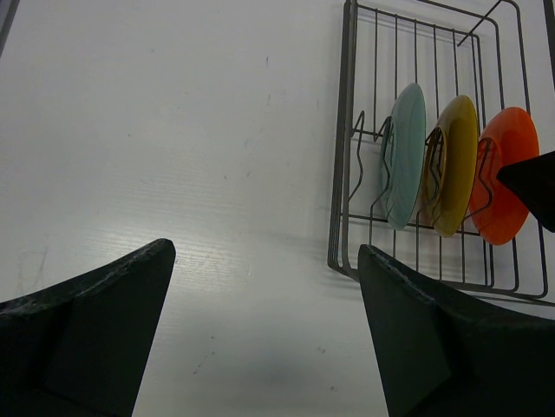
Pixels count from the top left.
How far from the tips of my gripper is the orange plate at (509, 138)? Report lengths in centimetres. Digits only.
31.5
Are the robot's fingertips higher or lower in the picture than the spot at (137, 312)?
higher
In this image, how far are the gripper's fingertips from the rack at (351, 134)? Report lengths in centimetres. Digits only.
32.5
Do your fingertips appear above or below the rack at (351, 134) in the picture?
below
